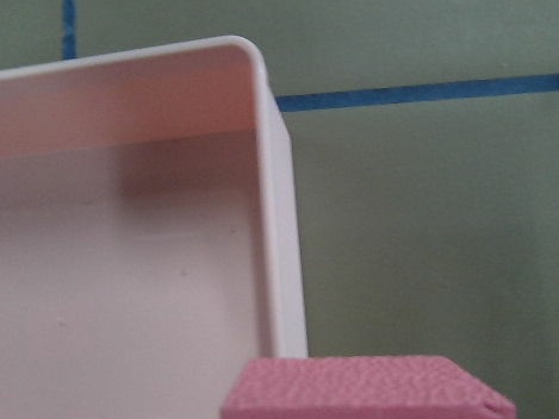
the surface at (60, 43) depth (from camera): 38.1 centimeters
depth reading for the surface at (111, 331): 34.4 centimeters
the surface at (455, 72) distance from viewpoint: 32.1 centimeters
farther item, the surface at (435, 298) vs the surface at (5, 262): The surface at (5, 262)
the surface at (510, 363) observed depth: 29.6 centimeters
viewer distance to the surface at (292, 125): 33.8 centimeters
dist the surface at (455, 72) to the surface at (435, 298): 13.3 centimeters
